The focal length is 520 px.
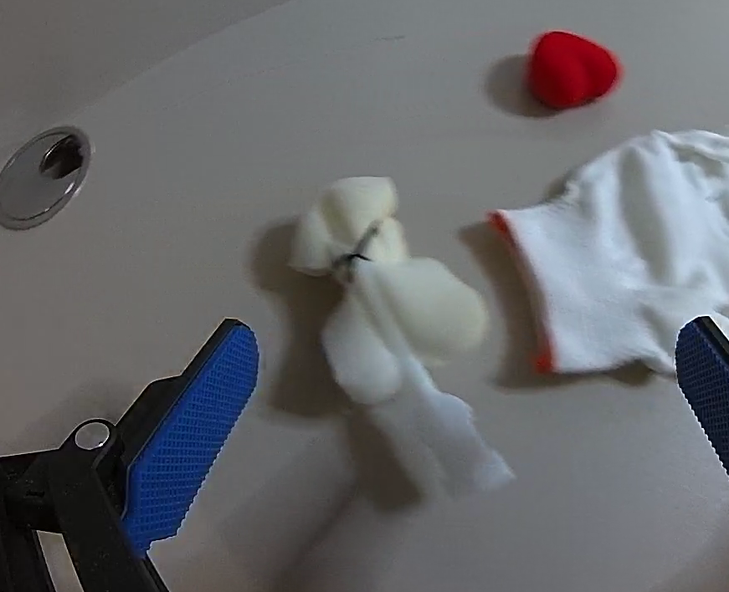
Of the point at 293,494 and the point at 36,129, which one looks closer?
the point at 293,494

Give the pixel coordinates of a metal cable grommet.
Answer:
[43, 177]

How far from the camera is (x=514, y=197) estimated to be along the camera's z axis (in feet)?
0.663

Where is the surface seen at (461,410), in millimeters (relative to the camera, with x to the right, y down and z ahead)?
(25, 31, 135)

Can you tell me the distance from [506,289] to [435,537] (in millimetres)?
92

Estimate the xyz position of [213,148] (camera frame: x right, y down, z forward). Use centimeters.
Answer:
(-7.1, -6.4, 22.5)

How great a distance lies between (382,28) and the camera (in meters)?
0.261

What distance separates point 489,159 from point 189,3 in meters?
0.187

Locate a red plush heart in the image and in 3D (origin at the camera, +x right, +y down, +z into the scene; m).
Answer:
(571, 68), at (0.094, -0.104, 0.208)

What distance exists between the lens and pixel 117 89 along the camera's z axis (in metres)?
0.252

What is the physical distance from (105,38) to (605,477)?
30.0cm

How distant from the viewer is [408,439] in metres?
0.162

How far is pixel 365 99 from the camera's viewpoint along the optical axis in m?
0.234

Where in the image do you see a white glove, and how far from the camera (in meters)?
[650, 246], 0.179 meters

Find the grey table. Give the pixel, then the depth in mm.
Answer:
(634,580), 132 mm

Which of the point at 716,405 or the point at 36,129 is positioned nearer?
the point at 716,405

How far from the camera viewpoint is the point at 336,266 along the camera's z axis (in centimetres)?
17.2

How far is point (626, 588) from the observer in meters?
0.131

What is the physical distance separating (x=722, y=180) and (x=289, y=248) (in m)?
0.193

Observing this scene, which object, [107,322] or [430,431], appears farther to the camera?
[107,322]

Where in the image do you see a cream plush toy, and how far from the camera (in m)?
[397,308], 0.155 m

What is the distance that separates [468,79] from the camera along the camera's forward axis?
0.238 m
